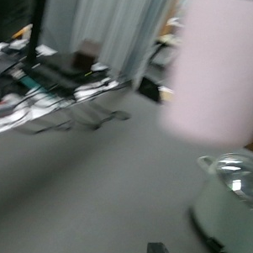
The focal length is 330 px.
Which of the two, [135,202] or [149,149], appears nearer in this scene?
[135,202]

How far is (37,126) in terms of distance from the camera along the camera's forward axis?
86.3 centimetres

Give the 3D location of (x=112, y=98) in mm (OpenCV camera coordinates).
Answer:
(-57, -102, 1226)

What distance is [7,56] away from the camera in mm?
1085

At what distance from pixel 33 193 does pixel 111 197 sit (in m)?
0.177

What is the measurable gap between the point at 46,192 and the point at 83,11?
216.7 cm

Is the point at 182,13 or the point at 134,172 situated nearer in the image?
the point at 182,13

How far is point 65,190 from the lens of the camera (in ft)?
2.234

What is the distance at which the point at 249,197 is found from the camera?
0.652 m

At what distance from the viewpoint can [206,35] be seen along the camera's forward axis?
22.9 centimetres

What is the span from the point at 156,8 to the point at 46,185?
2.821ft

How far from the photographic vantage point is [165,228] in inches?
27.49

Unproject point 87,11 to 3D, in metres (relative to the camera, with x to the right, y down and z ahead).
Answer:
(-0.304, -0.888, 2.536)

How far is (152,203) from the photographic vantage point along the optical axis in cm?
75.9

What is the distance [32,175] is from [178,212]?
0.344 metres

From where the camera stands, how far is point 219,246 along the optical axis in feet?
2.251

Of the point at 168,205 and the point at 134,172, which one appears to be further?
the point at 134,172

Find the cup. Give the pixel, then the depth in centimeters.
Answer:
(231, 62), 22.6 centimeters
